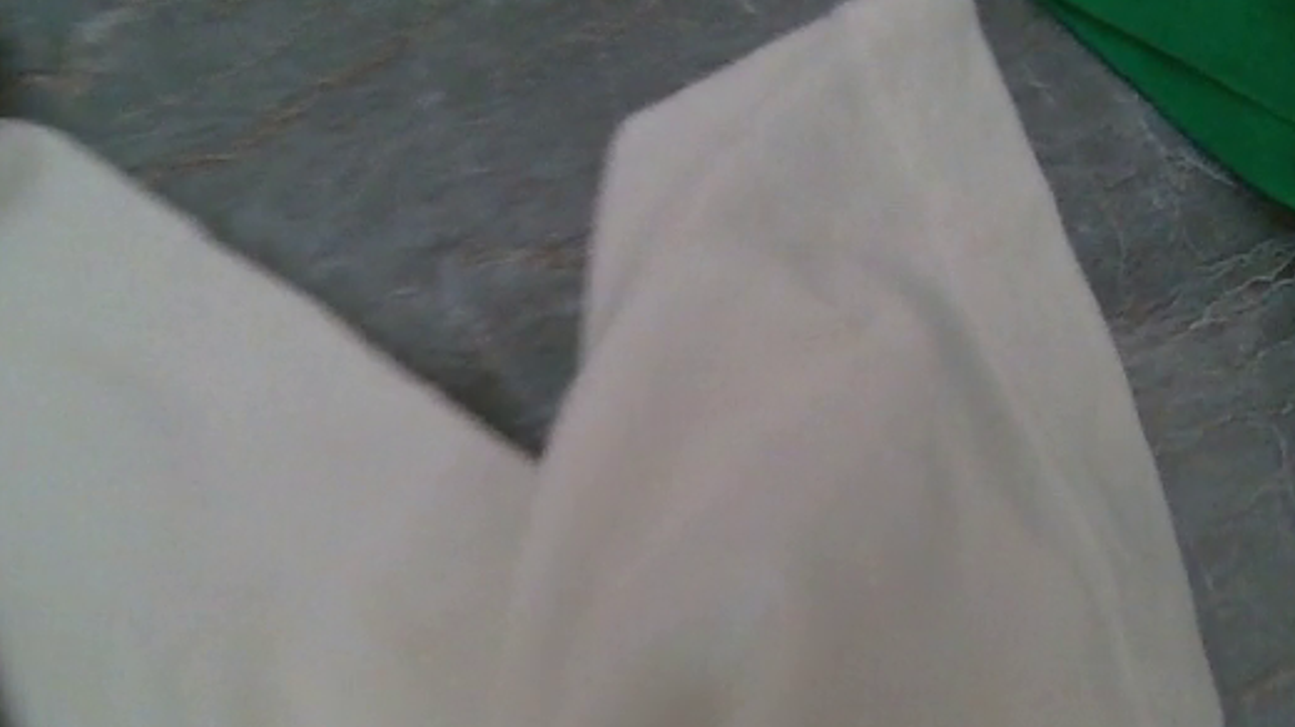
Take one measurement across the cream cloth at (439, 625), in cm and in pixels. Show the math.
True span ≈ 19.5 cm
Endpoints: (6, 702), (1161, 499)
Span in pixels = √((1161 − 6)² + (702 − 499)²) = 1173 px
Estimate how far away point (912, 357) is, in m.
0.149
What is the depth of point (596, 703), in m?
0.148
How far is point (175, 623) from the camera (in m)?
0.165
